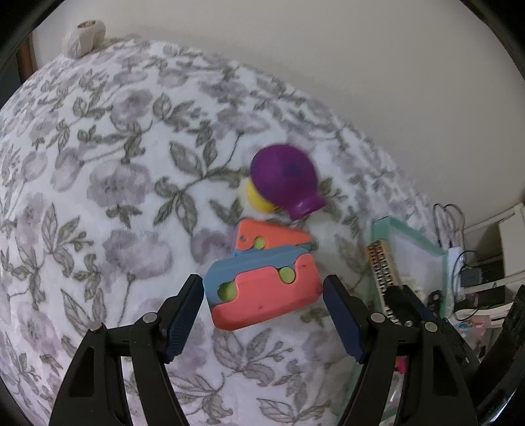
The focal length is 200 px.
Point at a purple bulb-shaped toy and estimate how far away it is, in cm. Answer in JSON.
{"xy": [281, 170], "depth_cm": 15.1}
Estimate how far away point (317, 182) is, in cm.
16.7
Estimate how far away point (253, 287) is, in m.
0.11
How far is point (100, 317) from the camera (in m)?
0.12
